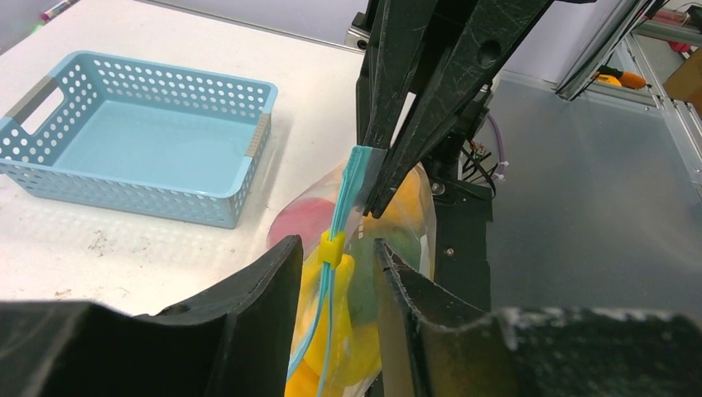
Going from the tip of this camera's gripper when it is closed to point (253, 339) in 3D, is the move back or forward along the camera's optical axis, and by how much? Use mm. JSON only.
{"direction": "back", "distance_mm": 72}

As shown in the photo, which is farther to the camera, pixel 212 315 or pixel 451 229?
pixel 451 229

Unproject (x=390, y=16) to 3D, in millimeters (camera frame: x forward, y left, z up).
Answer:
(132, -15, 69)

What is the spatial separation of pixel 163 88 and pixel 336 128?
0.885 feet

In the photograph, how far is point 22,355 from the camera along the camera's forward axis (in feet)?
0.100

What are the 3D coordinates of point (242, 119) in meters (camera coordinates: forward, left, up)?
(0.564, 0.167, 0.132)

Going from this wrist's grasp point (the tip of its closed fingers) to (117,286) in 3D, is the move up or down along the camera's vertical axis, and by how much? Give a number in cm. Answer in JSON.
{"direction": "down", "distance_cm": 7.9}

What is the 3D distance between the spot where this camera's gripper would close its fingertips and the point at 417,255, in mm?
94

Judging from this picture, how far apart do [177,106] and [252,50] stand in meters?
0.208

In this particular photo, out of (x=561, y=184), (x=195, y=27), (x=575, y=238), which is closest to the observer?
(x=575, y=238)

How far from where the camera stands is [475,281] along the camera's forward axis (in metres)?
0.462

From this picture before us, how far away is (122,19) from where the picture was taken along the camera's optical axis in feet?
2.273

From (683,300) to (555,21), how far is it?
51.2 centimetres

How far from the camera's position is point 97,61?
0.509 m

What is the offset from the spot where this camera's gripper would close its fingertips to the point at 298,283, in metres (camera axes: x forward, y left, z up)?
(-0.011, 0.014, -0.014)

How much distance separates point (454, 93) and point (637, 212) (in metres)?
0.610

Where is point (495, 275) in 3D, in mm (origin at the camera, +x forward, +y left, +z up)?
(475, -195, -96)

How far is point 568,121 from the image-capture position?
68.6 centimetres

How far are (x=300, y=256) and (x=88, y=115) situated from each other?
56.0 cm

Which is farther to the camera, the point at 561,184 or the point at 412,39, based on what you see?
the point at 561,184

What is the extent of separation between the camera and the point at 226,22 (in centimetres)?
72.9

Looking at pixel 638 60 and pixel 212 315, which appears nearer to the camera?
pixel 212 315

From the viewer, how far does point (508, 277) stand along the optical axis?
475 mm

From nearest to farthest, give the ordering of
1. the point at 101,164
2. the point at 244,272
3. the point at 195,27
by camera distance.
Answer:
the point at 244,272 < the point at 101,164 < the point at 195,27

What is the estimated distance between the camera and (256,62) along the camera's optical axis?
66.5 centimetres

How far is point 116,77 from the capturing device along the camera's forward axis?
1.732 feet

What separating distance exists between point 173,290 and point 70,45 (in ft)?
1.733
